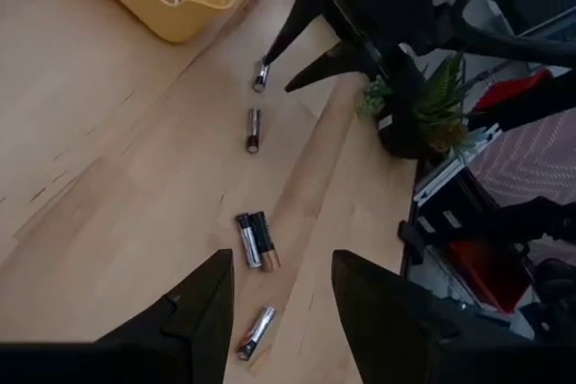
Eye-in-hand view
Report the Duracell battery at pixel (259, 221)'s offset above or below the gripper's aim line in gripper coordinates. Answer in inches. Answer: The gripper's vertical error to the Duracell battery at pixel (259, 221), expressed in its own frame, is 2 in down.
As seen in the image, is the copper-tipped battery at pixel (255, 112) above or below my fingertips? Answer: In the image, the copper-tipped battery at pixel (255, 112) is above the fingertips.
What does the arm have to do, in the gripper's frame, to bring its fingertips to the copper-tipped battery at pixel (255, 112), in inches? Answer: Shift 0 in left, 1 in up and 9 in forward.
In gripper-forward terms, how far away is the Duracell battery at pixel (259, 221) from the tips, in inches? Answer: Something like 7 in.
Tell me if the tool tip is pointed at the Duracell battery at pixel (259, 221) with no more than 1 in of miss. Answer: No
